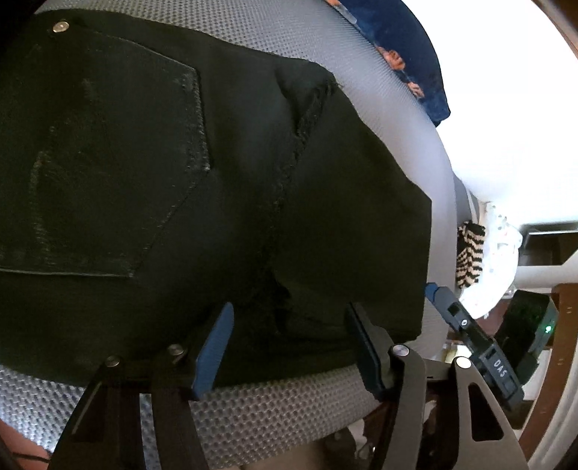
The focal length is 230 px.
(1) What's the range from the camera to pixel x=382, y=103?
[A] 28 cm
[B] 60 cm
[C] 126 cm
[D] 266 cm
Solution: A
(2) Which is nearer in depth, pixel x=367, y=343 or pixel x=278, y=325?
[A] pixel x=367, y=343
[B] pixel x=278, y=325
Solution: A
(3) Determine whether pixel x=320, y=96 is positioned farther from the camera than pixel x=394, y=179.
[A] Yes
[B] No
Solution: B
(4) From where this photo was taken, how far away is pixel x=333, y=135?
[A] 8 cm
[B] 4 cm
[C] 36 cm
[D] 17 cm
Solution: D
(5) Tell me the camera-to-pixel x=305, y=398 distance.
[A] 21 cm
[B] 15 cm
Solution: B
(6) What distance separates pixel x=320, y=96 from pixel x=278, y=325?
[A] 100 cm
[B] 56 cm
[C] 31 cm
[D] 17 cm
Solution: D
